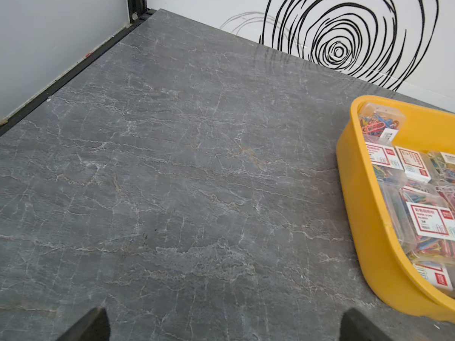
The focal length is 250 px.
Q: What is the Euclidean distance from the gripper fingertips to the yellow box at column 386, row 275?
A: Around 189 millimetres
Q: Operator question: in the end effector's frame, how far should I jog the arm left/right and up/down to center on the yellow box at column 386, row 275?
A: 140 millimetres right, 84 millimetres down
